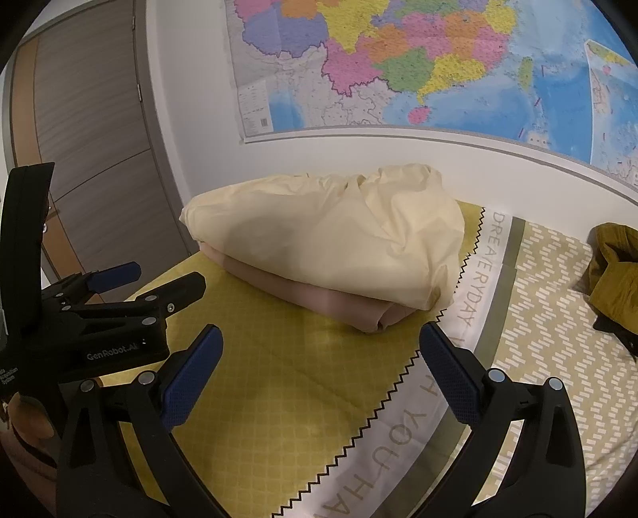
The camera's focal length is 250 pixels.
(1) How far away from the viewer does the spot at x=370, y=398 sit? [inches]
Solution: 6.9
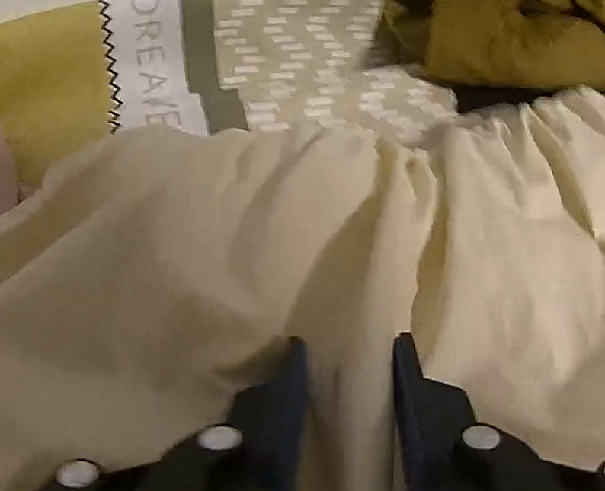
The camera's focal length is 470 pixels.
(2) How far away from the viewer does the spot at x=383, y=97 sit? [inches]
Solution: 11.1
